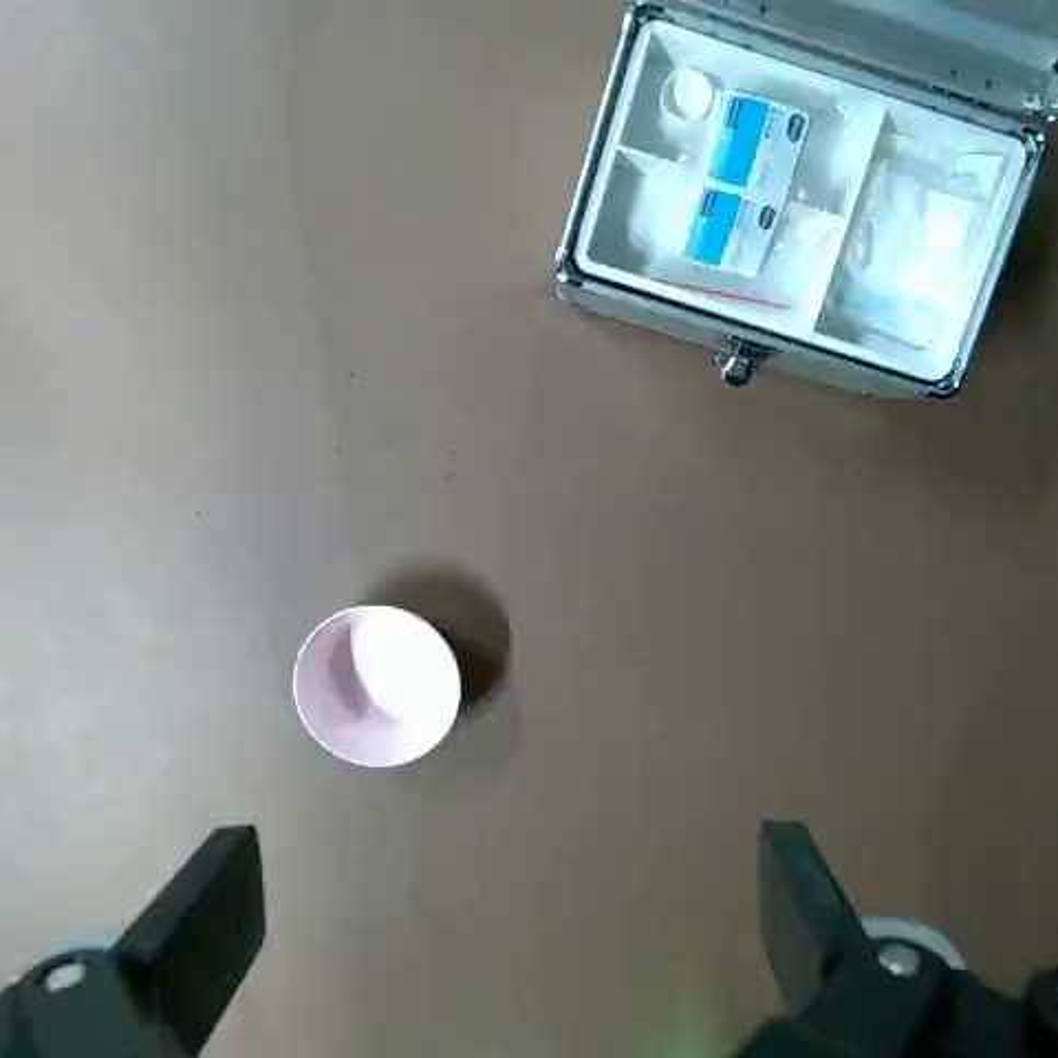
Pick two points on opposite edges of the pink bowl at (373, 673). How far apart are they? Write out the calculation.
Physical size: about 11.6 cm
Opposite edges: (376, 607), (376, 765)
Apparent size = 765 - 607 = 158 px
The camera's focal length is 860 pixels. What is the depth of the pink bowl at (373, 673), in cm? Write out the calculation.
Depth = focal length * physical size / apparent size = 860 * 11.6 / 158 = 63.1 cm
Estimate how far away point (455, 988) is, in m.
0.694
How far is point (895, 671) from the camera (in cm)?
65.2
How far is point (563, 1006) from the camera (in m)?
0.697
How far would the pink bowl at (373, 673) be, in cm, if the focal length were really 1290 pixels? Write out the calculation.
Depth = focal length * physical size / apparent size = 1290 * 11.6 / 158 = 94.7 cm
